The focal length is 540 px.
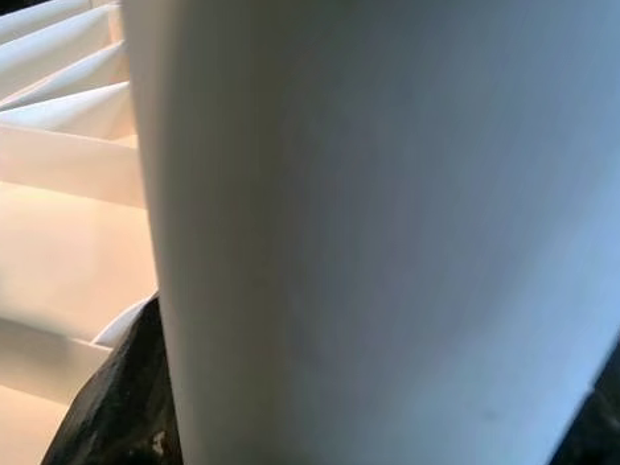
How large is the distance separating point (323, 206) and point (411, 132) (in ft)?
0.04

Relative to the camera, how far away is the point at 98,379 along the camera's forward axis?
0.07 m

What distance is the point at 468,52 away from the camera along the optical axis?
4.7 centimetres

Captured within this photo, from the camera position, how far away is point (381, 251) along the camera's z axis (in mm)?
54

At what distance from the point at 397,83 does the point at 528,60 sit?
0.037ft

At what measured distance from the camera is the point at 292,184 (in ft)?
0.17

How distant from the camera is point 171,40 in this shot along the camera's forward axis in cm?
4.9

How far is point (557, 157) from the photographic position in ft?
0.17

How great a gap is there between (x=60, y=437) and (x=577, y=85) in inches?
2.66

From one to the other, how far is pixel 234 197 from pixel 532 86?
0.03m

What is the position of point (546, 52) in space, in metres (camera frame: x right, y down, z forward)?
(0.020, -0.016, 0.047)

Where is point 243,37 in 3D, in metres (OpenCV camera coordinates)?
(-0.006, -0.017, 0.047)

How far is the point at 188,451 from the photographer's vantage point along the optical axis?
2.34 inches

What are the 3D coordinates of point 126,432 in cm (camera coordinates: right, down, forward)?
(-2.1, 2.2, 5.8)

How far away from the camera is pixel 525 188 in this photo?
0.05m

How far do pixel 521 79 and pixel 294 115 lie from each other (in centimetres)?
2.0

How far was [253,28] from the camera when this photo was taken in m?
0.05
